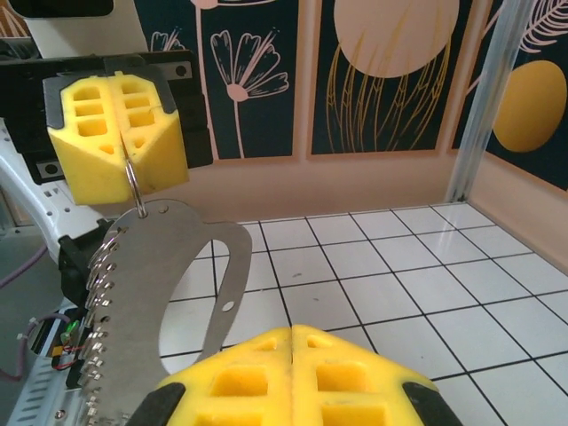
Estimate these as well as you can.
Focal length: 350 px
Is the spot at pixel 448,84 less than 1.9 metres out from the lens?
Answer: Yes
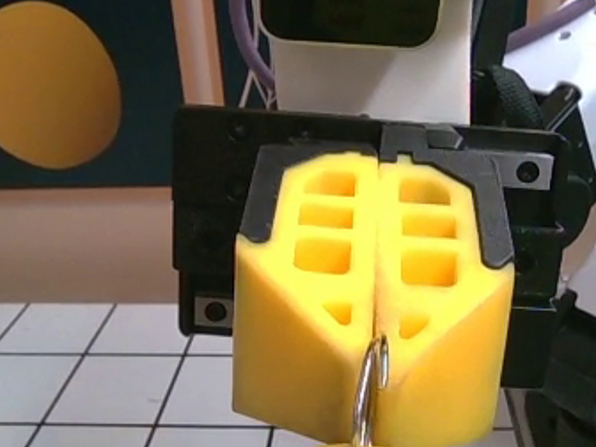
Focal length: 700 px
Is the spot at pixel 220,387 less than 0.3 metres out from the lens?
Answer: No
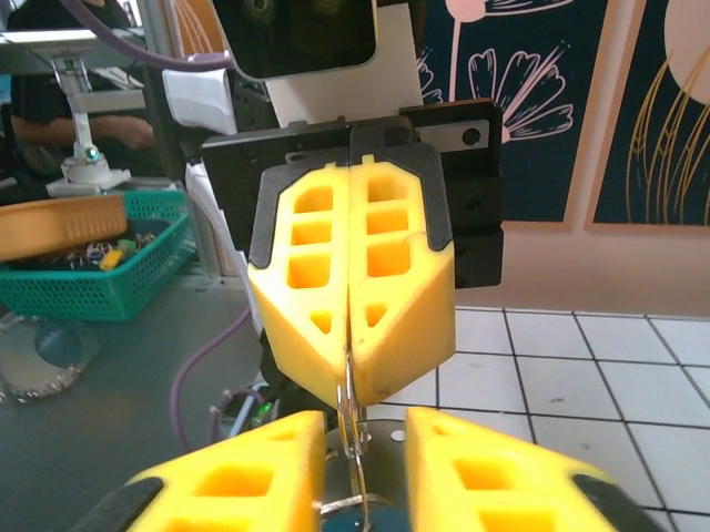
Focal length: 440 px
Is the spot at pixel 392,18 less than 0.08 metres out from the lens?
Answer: No
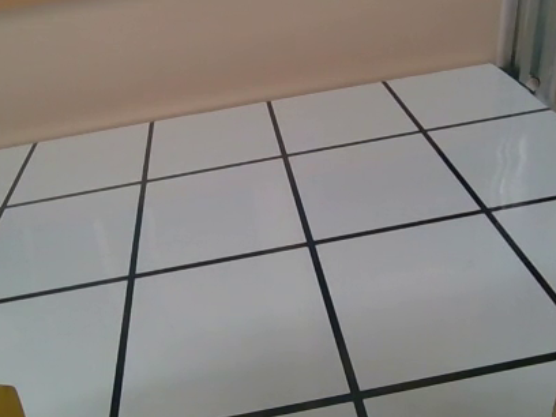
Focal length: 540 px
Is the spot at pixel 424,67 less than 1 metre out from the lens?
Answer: Yes
